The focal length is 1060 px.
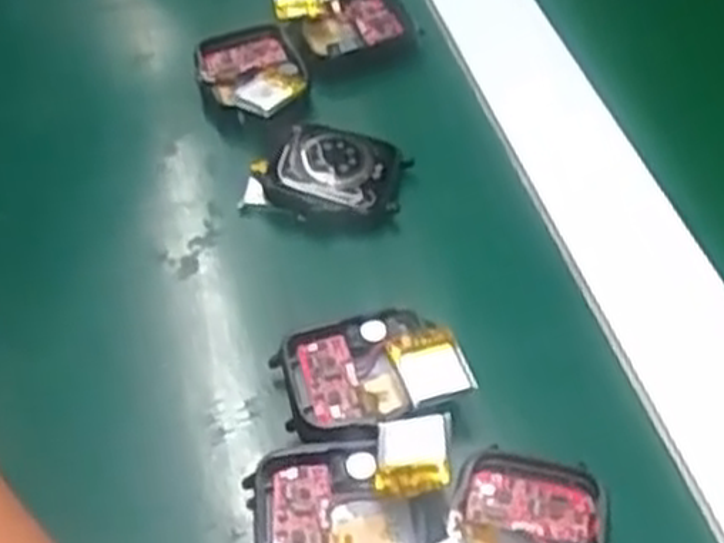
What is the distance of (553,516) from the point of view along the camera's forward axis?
0.275 meters

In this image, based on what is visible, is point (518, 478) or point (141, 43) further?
point (141, 43)

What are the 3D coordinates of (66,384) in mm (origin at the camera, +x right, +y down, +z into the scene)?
(-89, 34, 314)

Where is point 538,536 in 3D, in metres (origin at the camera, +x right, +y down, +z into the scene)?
(0.043, 0.065, 0.273)

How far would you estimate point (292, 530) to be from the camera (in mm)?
272

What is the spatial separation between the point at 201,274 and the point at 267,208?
33 millimetres

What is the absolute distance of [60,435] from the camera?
30.2cm

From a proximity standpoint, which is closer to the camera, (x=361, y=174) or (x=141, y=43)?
(x=361, y=174)

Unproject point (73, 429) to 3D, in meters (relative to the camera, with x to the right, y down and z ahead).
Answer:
(-0.083, 0.045, 0.303)

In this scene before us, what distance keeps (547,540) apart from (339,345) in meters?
0.078

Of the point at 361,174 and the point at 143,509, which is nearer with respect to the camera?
the point at 143,509

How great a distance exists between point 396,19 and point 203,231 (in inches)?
4.84

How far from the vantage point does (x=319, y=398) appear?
0.977ft

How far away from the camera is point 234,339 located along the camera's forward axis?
322 mm

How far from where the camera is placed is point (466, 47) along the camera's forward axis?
2.067ft

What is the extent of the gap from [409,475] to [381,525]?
0.66 inches

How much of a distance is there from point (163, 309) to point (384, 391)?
0.247ft

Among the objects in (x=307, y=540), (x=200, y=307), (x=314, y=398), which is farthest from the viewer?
(x=200, y=307)

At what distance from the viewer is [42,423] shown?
1.005ft

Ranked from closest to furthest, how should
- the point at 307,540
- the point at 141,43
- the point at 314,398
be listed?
the point at 307,540
the point at 314,398
the point at 141,43

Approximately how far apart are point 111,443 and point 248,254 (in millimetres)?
80

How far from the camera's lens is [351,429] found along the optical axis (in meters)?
0.287

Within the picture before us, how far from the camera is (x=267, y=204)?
1.161 ft
